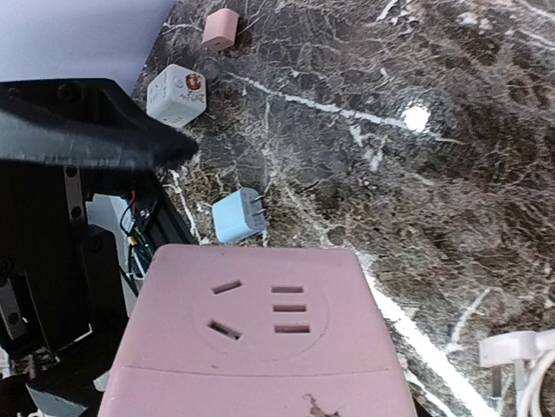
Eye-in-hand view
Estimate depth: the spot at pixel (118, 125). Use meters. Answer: 0.098 meters.
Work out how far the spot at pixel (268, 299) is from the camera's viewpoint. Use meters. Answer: 0.076 meters.
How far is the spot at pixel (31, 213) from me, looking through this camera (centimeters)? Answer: 11.2 centimeters.
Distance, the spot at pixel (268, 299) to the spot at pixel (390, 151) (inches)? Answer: 7.9 inches.
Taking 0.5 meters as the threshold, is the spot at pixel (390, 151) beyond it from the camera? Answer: No.
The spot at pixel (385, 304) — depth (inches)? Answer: 9.3 inches.
